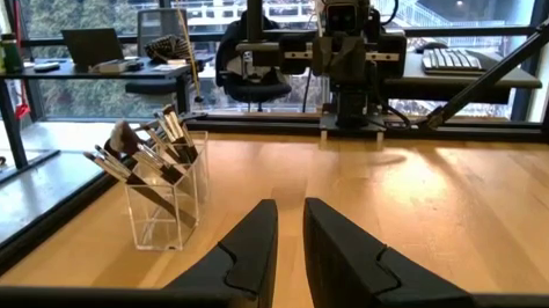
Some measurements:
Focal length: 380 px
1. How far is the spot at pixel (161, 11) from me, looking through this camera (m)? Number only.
3.01
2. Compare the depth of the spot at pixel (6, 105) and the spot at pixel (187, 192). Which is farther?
spot at pixel (6, 105)
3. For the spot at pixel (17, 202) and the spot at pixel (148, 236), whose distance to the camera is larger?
spot at pixel (17, 202)
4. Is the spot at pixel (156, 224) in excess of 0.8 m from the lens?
Nope
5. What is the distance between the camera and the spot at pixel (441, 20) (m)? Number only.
3.12
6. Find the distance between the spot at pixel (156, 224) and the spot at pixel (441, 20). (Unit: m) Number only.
3.29
